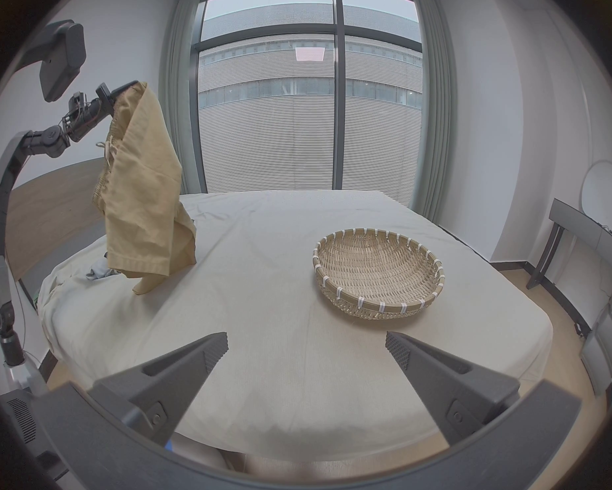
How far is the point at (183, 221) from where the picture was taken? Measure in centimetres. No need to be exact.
38 cm, roughly.

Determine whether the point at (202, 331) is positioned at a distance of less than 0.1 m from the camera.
No.

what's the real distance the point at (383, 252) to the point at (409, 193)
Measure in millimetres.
Around 1568 mm.

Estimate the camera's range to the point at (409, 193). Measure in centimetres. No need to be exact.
Its depth is about 161 cm.

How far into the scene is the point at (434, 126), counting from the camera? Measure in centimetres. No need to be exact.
114 cm.

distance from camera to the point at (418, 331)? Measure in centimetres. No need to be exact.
I'd estimate 25 cm.

